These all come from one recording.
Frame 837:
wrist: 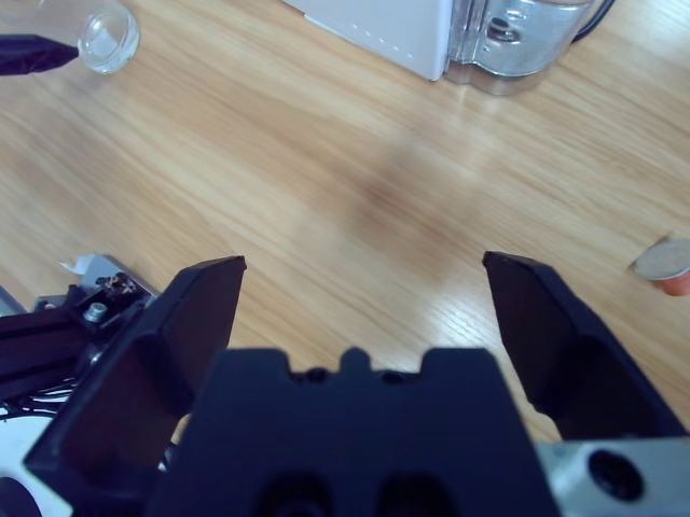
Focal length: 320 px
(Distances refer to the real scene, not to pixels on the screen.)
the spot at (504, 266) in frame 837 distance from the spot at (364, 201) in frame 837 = 6.3 inches.
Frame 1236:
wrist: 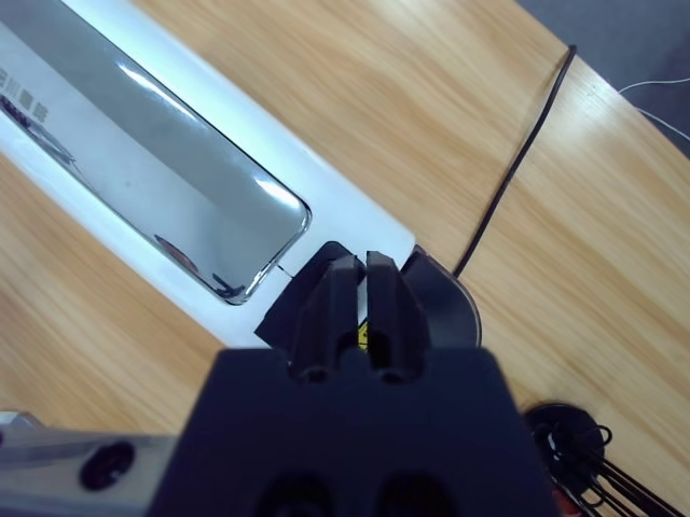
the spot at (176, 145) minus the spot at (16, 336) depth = -8.2 inches.
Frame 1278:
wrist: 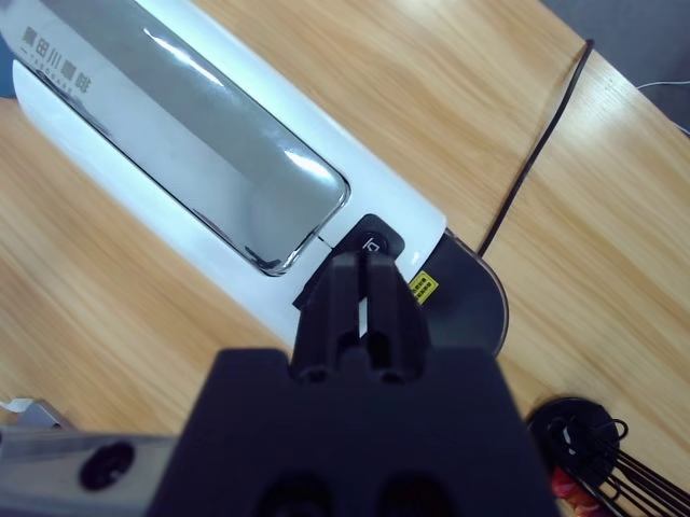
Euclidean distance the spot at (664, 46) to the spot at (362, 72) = 60.1 inches.
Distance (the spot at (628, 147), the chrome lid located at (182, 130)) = 17.1 inches.
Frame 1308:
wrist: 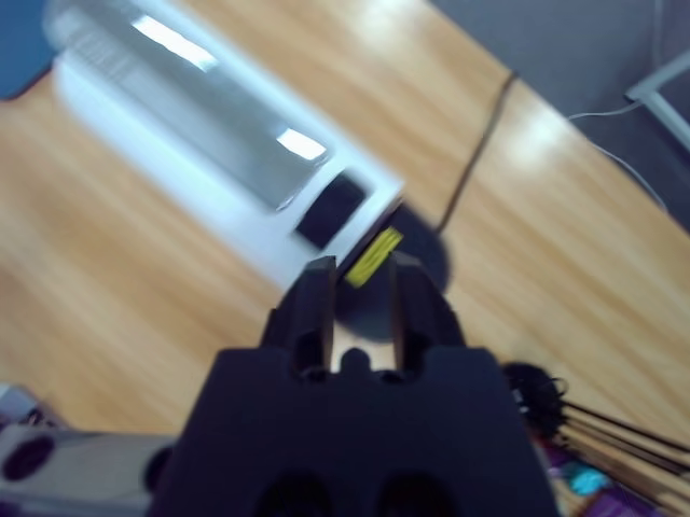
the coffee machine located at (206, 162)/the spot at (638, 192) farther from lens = The spot at (638, 192).
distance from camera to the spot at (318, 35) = 16.0 inches.
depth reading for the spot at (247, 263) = 14.8 inches.
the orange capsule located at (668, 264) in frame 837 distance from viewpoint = 8.3 inches.
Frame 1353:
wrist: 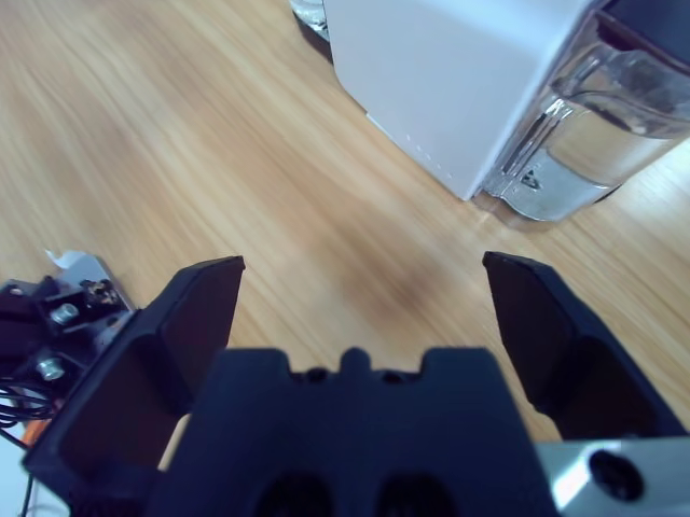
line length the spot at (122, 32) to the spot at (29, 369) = 14.2 inches.
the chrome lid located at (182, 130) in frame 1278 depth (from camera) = 4.9 inches.
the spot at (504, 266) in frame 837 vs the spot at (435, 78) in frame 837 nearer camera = The spot at (504, 266) in frame 837.
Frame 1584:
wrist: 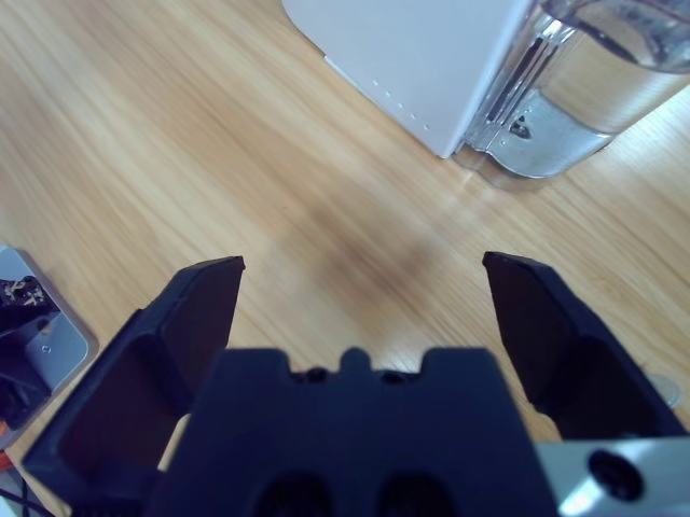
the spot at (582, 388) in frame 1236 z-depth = 13.6 inches.
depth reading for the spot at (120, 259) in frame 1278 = 13.3 inches.
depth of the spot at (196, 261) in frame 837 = 11.0 inches.
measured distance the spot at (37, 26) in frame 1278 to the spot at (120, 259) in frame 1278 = 10.3 inches.
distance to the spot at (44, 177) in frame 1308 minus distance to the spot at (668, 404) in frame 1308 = -2.7 inches.
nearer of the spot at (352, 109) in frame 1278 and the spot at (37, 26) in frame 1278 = The spot at (37, 26) in frame 1278.
